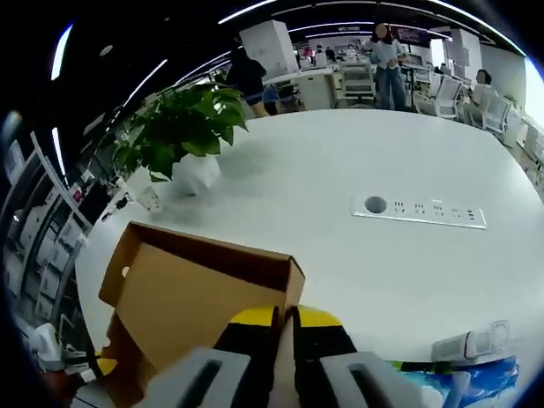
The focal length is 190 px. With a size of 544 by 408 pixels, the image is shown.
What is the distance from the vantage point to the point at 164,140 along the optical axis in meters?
0.362

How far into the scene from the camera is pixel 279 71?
396.5 cm

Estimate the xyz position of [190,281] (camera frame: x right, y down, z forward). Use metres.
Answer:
(-0.089, 0.080, 0.172)

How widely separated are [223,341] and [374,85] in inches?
119.43

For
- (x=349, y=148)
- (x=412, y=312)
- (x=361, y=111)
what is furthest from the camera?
(x=361, y=111)

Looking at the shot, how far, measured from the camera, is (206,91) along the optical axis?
0.373 meters

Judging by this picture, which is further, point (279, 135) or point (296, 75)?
point (296, 75)

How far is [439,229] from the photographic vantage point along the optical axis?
215mm

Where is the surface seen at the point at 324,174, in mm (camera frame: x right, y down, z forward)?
(117, -66, 401)

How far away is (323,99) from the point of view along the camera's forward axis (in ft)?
8.178

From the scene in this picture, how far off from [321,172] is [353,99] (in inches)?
111.22

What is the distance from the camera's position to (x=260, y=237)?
0.329 m

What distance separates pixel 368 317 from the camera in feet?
0.579

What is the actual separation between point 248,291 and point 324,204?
241 mm

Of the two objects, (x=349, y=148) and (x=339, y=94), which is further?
(x=339, y=94)

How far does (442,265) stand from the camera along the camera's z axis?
0.576 ft

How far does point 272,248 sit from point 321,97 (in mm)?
2891

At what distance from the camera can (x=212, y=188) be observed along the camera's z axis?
1.690 ft

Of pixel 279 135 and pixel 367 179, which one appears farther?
pixel 279 135

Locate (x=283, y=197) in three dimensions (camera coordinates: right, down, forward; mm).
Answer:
(24, -13, 387)

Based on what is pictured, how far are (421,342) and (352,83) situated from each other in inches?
117.06

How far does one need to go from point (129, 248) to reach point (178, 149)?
245mm

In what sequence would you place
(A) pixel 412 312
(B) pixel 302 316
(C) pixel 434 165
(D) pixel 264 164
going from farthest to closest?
(D) pixel 264 164 → (C) pixel 434 165 → (A) pixel 412 312 → (B) pixel 302 316
